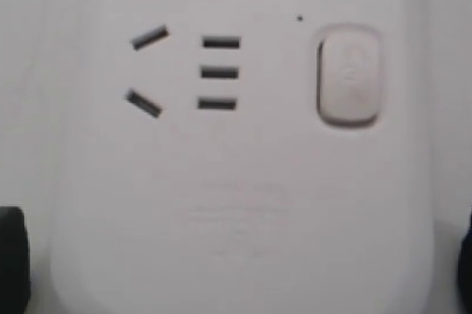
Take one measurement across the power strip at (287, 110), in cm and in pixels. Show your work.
True size: about 6.4 cm
Edge pixels: (87, 110), (416, 110)
Apparent size = 416 - 87 = 329 px
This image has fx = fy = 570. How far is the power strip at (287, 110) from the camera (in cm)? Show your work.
Depth = focal length * true size / apparent size = 570 * 6.4 / 329 = 11.1 cm
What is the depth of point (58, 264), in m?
0.106
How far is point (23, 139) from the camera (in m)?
0.140
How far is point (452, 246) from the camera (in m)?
0.131
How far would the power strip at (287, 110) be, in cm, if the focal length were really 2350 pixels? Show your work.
Depth = focal length * true size / apparent size = 2350 * 6.4 / 329 = 45.7 cm
